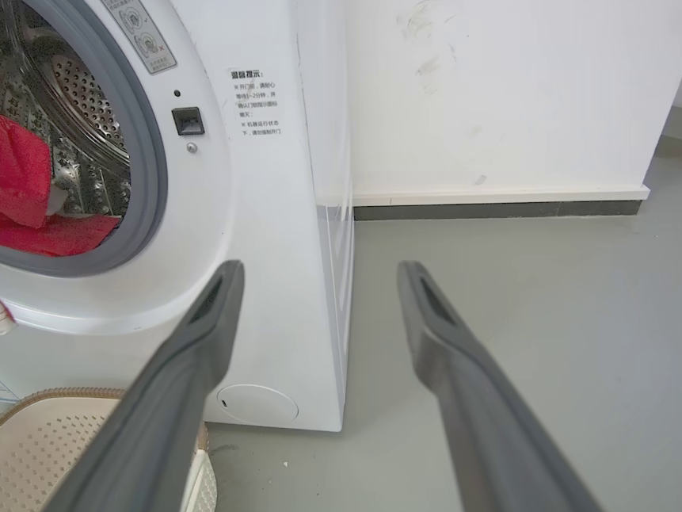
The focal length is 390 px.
the grey door seal at (146, 174) z distance from camera (mm)	335
3D distance between the grey door seal at (146, 174) and point (398, 223) (mm)	764
point (635, 410) depth estimate (mm)	595
point (398, 223)/point (440, 479) farther from lens	point (398, 223)
line length point (225, 187) to point (70, 375) (mm)	415
distance camera to point (225, 187) (mm)	336
point (70, 375) camera distance (mm)	529
